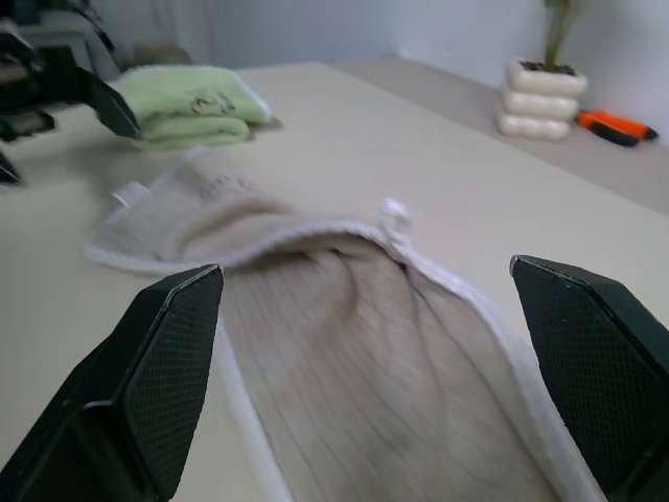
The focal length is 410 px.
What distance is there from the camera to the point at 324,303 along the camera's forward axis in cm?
26.3

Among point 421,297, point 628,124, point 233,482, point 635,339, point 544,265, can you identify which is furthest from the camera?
point 628,124

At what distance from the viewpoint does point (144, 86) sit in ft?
1.47

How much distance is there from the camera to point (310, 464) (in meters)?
0.18

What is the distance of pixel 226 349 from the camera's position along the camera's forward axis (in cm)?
23.3

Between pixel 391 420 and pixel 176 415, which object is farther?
pixel 391 420

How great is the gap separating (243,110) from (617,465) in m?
0.46

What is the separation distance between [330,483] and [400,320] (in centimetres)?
10.6

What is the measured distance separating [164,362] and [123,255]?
260mm

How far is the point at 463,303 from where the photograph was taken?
0.862 feet

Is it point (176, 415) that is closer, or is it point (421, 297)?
point (176, 415)

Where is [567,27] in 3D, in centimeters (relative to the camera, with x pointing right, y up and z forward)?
(27.8, 26.3, 48.4)

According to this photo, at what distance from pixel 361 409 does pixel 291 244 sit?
0.10 meters

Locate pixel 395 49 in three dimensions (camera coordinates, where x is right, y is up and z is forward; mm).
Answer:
(131, 408, 837)

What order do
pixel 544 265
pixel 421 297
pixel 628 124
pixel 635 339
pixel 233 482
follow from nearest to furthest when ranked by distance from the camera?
1. pixel 635 339
2. pixel 544 265
3. pixel 233 482
4. pixel 421 297
5. pixel 628 124

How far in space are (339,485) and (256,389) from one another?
0.06 meters

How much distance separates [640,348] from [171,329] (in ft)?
0.24

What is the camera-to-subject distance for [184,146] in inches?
17.57

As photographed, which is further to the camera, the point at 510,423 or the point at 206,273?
the point at 510,423

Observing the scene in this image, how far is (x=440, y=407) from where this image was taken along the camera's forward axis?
209 mm

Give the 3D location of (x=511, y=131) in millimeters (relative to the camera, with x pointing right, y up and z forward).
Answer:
(230, 152, 524)

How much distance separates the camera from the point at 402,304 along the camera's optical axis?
26.6cm

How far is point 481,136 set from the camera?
0.52m
